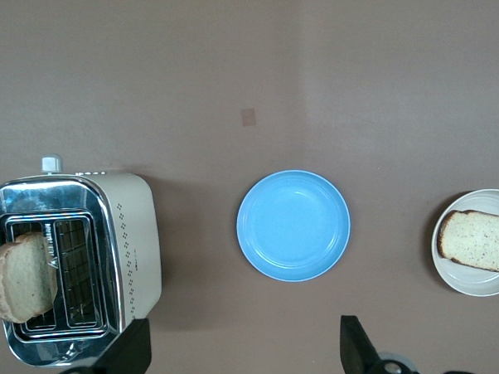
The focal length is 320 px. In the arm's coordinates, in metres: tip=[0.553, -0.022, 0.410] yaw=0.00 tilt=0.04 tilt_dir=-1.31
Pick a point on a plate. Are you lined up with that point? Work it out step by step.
Plate: pixel (293, 216)
Spot straight below the gripper: (260, 208)
Error right in the picture ≈ 0.060 m
Error up in the picture ≈ -0.014 m
Picture right, in the arm's axes = (cos(yaw), sin(yaw)) = (cos(0.00), sin(0.00)) = (1.000, 0.000)
Picture up, in the arm's axes = (-sin(yaw), cos(yaw)) = (0.000, 1.000)
Move = error right × picture right + error up × picture up = 0.060 × (1.000, 0.000) + (-0.014) × (0.000, 1.000) = (0.060, -0.014) m
Target = tip + move = (0.553, -0.022) + (0.060, -0.014) = (0.613, -0.036) m
Distance to move = √(0.060² + (-0.014)²) = 0.062 m
Lined up (within 0.02 m)? 0.062 ≥ 0.02, so no
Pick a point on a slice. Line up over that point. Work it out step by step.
Slice: pixel (28, 281)
Spot straight below the gripper: (260, 208)
Error right in the picture ≈ -0.281 m
Error up in the picture ≈ -0.056 m
Picture right, in the arm's axes = (cos(yaw), sin(yaw)) = (cos(0.00), sin(0.00)) = (1.000, 0.000)
Picture up, in the arm's axes = (-sin(yaw), cos(yaw)) = (0.000, 1.000)
Move = error right × picture right + error up × picture up = -0.281 × (1.000, 0.000) + (-0.056) × (0.000, 1.000) = (-0.281, -0.056) m
Target = tip + move = (0.553, -0.022) + (-0.281, -0.056) = (0.272, -0.078) m
Distance to move = √((-0.281)² + (-0.056)²) = 0.287 m
Lined up before moving (within 0.02 m)? 0.287 ≥ 0.02, so no
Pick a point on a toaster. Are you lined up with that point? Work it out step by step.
Toaster: pixel (96, 220)
Spot straight below the gripper: (260, 208)
Error right in the picture ≈ -0.200 m
Error up in the picture ≈ 0.015 m (measured parallel to the ground, though from here the point appears below the landing spot)
Picture right, in the arm's axes = (cos(yaw), sin(yaw)) = (cos(0.00), sin(0.00)) = (1.000, 0.000)
Picture up, in the arm's axes = (-sin(yaw), cos(yaw)) = (0.000, 1.000)
Move = error right × picture right + error up × picture up = -0.200 × (1.000, 0.000) + 0.015 × (0.000, 1.000) = (-0.200, 0.015) m
Target = tip + move = (0.553, -0.022) + (-0.200, 0.015) = (0.353, -0.007) m
Distance to move = √((-0.200)² + 0.015²) = 0.201 m
Lined up (within 0.02 m)? 0.201 ≥ 0.02, so no
